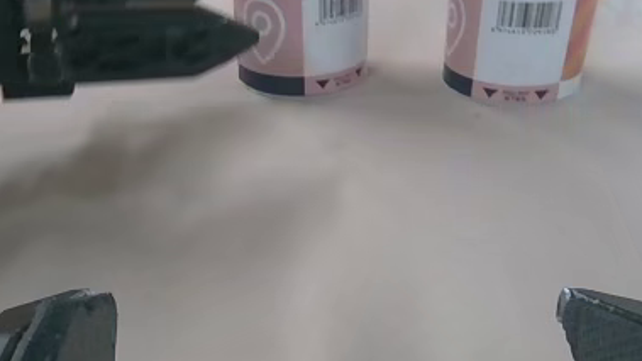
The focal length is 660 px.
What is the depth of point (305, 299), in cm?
20.4
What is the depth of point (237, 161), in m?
0.28
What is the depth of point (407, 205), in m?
0.24
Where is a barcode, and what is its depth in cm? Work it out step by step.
Position in the image: (514, 14)
Opposite edges: (498, 15), (559, 17)
Span in the image = √((559 − 498)² + (17 − 15)²) = 61 px
Actual span ≈ 2.6 cm
Depth = focal length × actual span / span in the image = 660 × 2.6 / 61 = 28.1 cm
